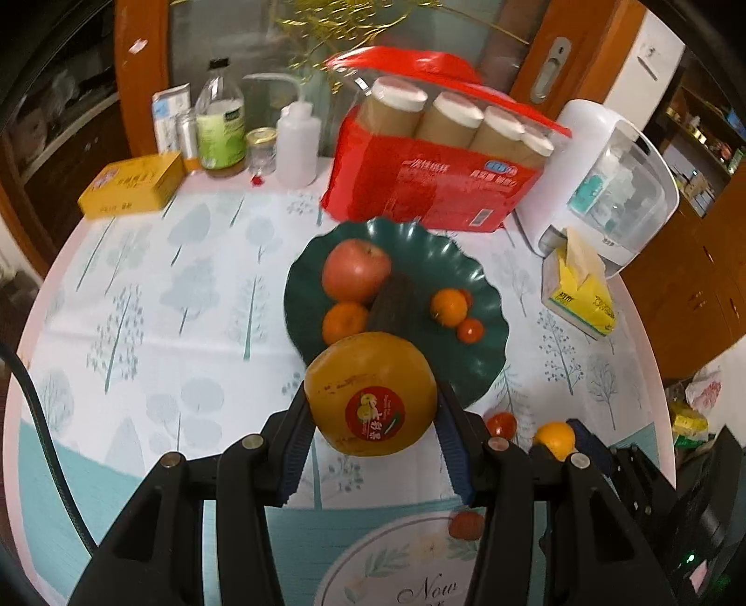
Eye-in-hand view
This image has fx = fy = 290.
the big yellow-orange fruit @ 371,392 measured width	4.7 centimeters.
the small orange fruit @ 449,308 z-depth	28.1 centimeters.
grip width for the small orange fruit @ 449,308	4.0 centimeters.
